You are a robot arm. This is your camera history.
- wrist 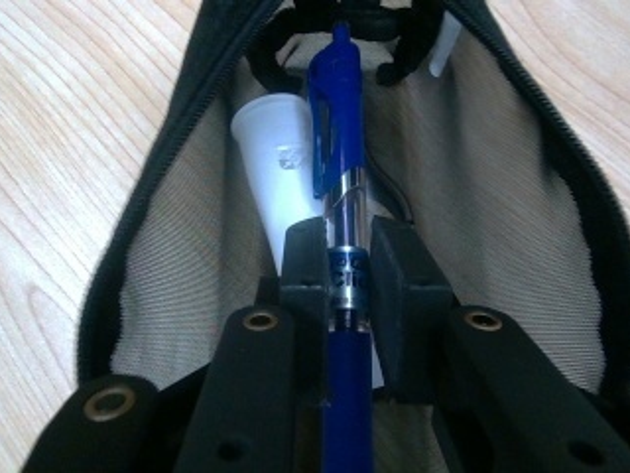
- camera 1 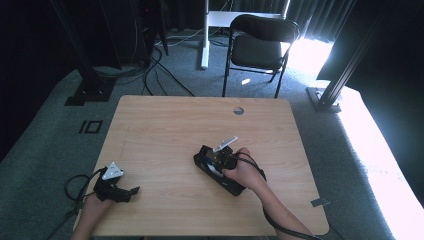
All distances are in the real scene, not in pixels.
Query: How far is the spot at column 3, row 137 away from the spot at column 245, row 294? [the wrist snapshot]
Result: ~117 millimeters
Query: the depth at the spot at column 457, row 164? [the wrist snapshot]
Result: ~160 millimeters
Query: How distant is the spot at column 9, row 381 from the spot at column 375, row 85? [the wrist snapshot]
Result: ~170 millimeters
